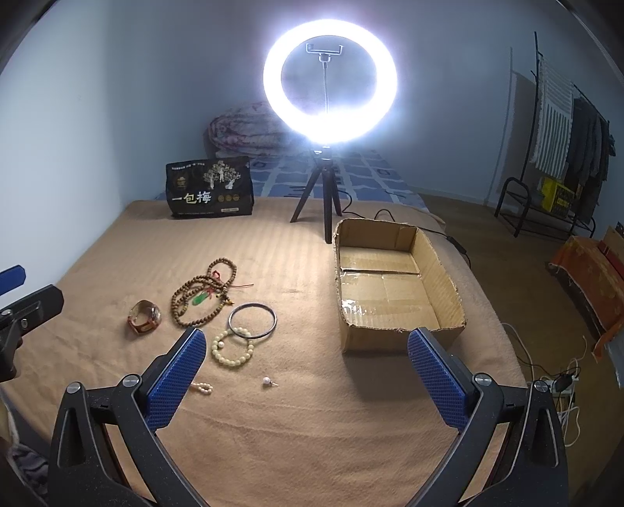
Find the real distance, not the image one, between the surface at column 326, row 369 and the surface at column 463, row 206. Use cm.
191.6
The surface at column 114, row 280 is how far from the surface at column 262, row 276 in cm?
32.7
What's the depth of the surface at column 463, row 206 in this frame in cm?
162.2
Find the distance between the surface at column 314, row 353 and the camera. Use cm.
29.8
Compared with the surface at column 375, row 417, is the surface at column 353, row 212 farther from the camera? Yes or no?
Yes.
